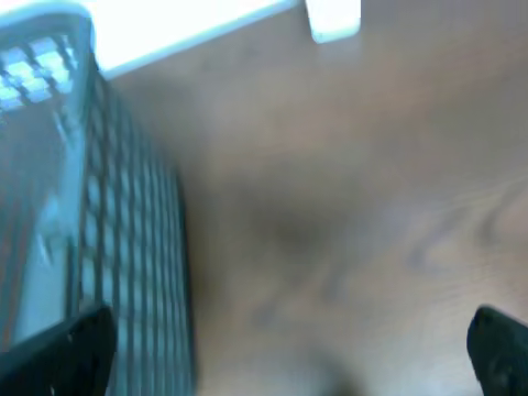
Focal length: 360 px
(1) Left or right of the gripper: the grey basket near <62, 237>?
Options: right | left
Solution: left
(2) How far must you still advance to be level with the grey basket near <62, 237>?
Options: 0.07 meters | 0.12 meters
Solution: 0.12 meters
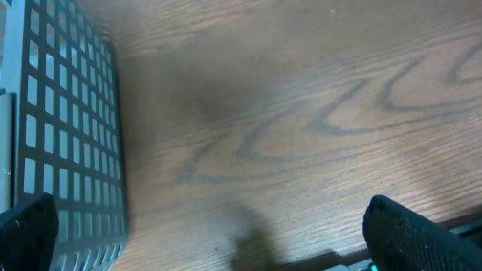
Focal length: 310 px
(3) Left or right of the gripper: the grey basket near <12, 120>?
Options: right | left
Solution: left
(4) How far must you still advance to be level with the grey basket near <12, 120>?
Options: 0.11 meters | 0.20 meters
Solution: 0.11 meters
